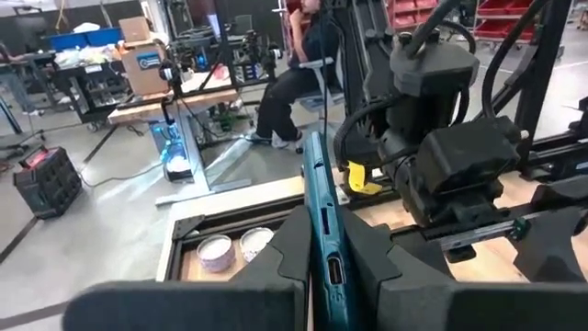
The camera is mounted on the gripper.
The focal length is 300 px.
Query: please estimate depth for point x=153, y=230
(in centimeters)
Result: approx. 191.7 cm
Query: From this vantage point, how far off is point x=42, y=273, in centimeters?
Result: approx. 169.4 cm
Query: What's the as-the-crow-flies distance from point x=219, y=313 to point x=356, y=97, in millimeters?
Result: approx. 507 mm
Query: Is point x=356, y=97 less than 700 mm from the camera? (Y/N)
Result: Y
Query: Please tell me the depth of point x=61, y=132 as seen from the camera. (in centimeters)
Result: approx. 387.9 cm
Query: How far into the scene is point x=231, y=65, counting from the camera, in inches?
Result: approx. 78.9 in
